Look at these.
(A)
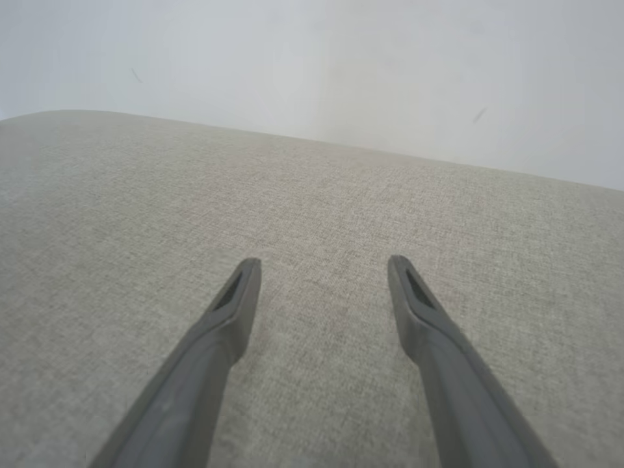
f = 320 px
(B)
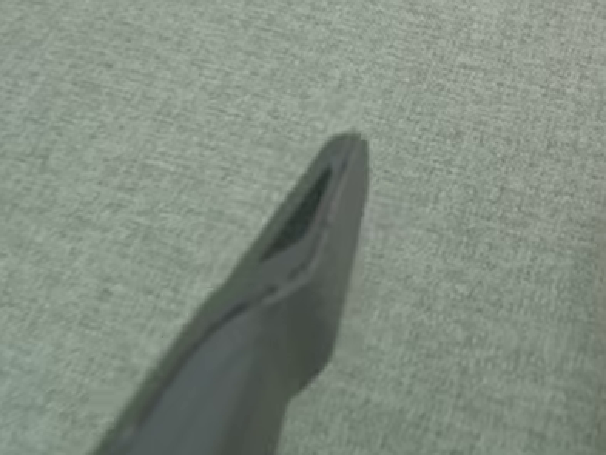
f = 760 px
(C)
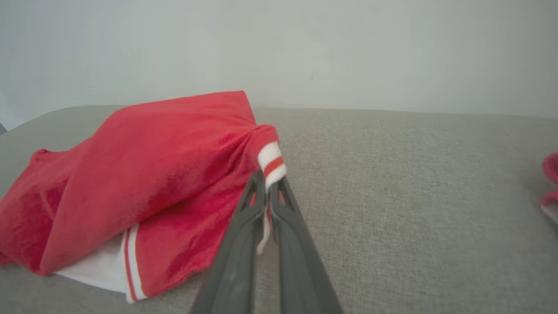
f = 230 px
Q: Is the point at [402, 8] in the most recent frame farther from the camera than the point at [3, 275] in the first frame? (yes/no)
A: yes
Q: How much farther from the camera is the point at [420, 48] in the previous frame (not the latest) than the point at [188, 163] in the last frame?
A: 4.7 centimeters
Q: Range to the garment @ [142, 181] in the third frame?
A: approx. 11.6 centimeters
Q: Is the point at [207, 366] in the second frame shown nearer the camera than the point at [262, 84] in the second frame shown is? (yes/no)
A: yes
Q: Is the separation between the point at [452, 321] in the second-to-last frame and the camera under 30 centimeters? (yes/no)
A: yes
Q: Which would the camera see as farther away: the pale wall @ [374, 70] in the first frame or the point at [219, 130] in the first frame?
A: the pale wall @ [374, 70] in the first frame
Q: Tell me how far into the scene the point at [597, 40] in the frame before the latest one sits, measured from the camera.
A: approx. 15.1 centimeters
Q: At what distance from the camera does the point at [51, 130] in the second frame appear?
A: approx. 17.0 centimeters
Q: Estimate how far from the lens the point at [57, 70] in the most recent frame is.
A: approx. 59.9 centimeters
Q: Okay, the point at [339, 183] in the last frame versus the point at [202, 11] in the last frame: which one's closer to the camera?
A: the point at [339, 183] in the last frame
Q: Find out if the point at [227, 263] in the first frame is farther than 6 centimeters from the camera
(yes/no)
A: yes
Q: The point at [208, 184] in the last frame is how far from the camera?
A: approx. 12.0 centimeters
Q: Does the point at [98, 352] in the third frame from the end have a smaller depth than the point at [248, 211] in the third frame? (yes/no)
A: no
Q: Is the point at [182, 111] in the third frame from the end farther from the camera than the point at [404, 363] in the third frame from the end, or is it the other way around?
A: the point at [182, 111] in the third frame from the end
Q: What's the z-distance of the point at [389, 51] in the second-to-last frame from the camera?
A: approx. 16.1 centimeters
